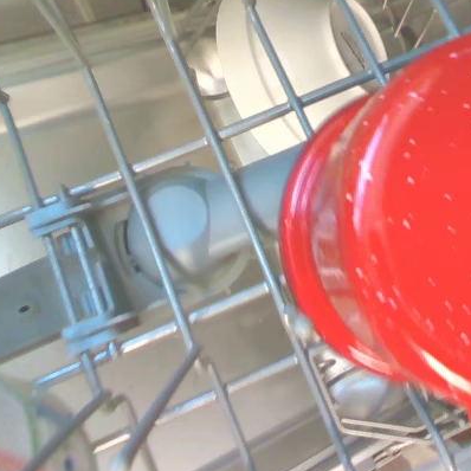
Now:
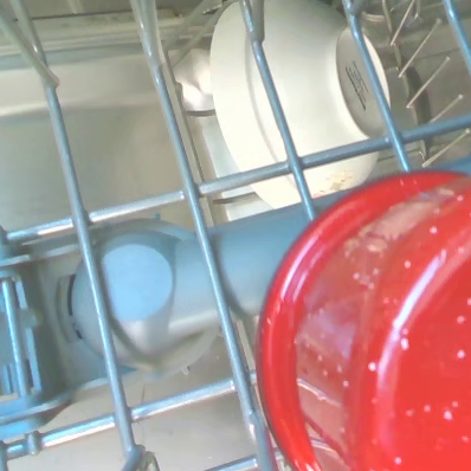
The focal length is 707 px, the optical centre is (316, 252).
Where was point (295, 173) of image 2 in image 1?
[296, 110]
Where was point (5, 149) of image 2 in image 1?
[46, 154]
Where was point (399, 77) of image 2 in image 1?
[395, 36]
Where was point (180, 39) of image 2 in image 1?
[187, 32]
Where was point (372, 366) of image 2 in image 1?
[348, 196]
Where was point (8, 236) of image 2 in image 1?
[71, 191]
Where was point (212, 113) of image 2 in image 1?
[226, 95]
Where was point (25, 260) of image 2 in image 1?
[87, 208]
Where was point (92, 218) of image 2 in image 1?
[136, 169]
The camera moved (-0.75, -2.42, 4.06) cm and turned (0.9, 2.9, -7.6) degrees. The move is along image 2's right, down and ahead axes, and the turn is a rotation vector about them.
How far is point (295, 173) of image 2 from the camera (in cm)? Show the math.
In image 1: (296, 110)
Lens distortion: small
Corrected for the turn = (296, 110) rotated by (-0.9, -2.9, 7.6) degrees = (279, 117)
Parallax in y = 117 - 173 = -56 px
Pixels from centre = 117 - 252 = -135 px
Depth = (focal length * move down - pixels from centre * move ahead) / parallax = (707 * (-2.42) - (-135) * 4.06) / (-56) = (-1710.94 - (-548.1)) / (-56) = -1162.84 / (-56) = 20.8 cm
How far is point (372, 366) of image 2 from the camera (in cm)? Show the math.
In image 1: (348, 196)
Lens distortion: small
Corrected for the turn = (348, 196) rotated by (-0.9, -2.9, 7.6) degrees = (319, 210)
Parallax in y = 210 - 366 = -156 px
Pixels from centre = 210 - 252 = -42 px
Depth = (focal length * move down - pixels from centre * move ahead) / parallax = (707 * (-2.42) - (-42) * 4.06) / (-156) = (-1710.94 - (-170.52)) / (-156) = -1540.42 / (-156) = 9.9 cm
